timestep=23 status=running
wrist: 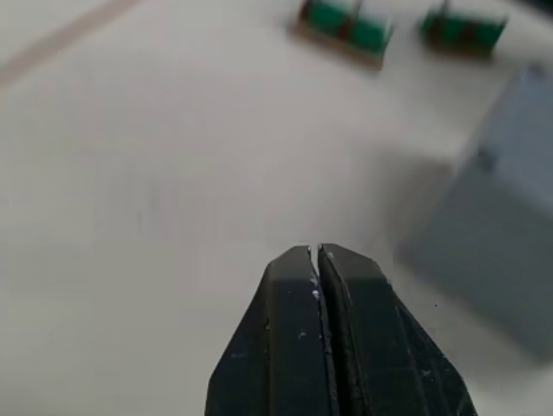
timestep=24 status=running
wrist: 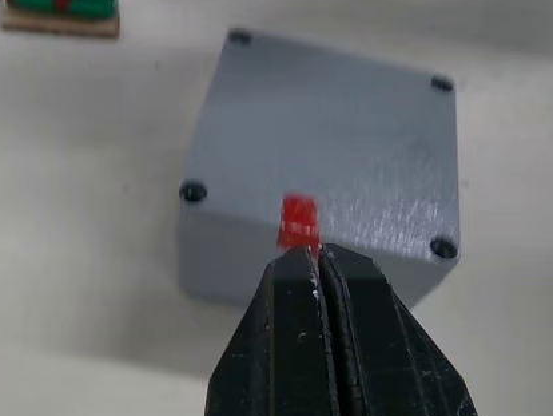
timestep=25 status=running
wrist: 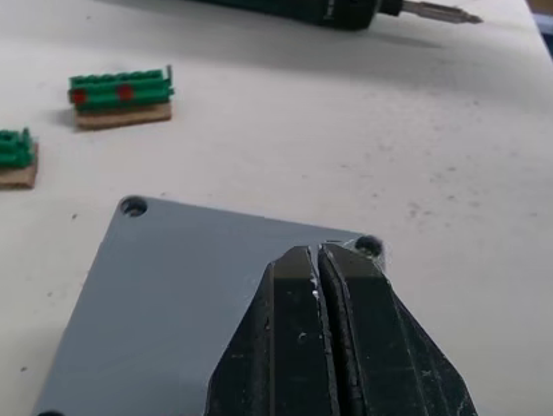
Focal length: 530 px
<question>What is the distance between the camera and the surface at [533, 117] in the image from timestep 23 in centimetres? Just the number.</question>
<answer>18.0</answer>
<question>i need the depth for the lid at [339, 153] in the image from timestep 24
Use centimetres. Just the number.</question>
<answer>14.7</answer>
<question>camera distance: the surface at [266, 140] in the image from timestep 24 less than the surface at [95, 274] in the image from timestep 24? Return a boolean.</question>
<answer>true</answer>
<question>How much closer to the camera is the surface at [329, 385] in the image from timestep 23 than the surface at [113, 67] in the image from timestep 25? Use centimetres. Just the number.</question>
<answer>21.4</answer>
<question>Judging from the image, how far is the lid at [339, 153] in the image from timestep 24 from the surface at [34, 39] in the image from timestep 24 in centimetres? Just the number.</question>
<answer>15.6</answer>
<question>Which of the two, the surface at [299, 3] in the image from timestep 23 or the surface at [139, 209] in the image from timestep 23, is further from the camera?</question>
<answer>surface at [299, 3] in the image from timestep 23</answer>
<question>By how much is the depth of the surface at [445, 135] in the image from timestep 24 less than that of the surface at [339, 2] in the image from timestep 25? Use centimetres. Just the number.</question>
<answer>15.2</answer>
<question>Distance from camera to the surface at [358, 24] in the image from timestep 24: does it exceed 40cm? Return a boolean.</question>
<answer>false</answer>
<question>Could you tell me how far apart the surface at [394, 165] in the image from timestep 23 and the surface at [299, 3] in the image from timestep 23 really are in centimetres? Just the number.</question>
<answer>11.6</answer>
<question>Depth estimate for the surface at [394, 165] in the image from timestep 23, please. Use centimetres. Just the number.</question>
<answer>22.7</answer>
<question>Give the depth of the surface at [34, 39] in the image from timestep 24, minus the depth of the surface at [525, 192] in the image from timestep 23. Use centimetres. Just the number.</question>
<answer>7.0</answer>
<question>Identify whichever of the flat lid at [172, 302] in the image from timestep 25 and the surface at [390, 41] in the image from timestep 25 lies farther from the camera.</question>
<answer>surface at [390, 41] in the image from timestep 25</answer>
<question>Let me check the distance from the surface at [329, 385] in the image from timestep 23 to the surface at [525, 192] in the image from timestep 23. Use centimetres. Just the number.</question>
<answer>11.8</answer>
